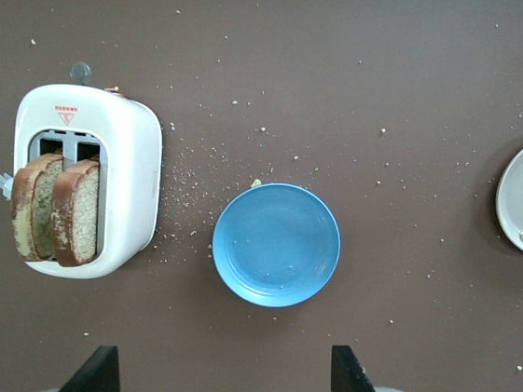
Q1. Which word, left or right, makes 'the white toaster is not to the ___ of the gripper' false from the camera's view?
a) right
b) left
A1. b

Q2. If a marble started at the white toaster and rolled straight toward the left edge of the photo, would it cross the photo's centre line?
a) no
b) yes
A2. a

